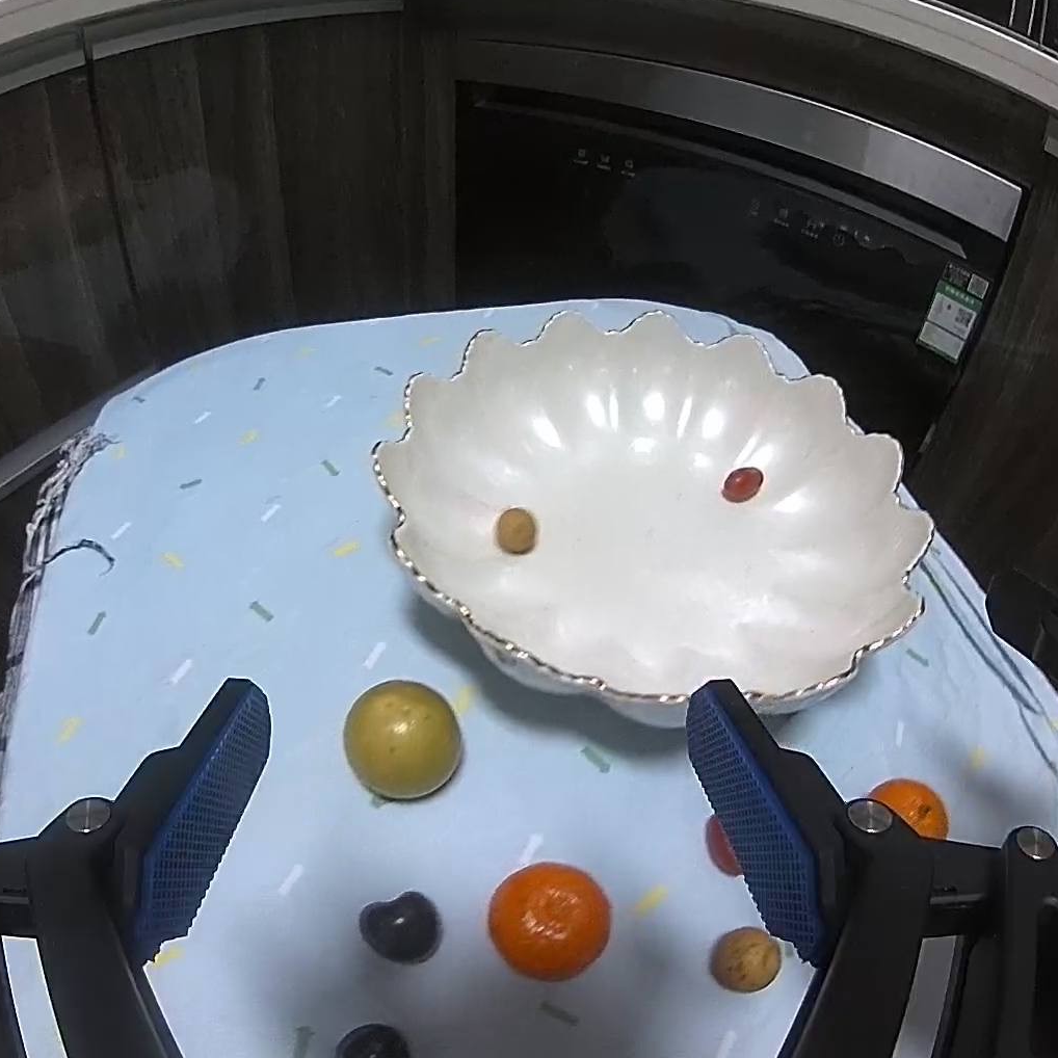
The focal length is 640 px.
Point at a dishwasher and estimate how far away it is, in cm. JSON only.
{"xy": [725, 228], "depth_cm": 53.1}
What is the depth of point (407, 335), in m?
0.51
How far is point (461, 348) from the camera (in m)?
0.50
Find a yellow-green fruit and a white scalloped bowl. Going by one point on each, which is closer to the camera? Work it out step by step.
Yellow-green fruit: pixel (401, 739), depth ≈ 23.1 cm
White scalloped bowl: pixel (694, 633), depth ≈ 30.2 cm
Depths: 23.1 < 30.2
Closer: yellow-green fruit
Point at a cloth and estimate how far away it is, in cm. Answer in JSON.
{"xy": [193, 560], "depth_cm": 33.7}
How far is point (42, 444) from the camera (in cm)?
50.1
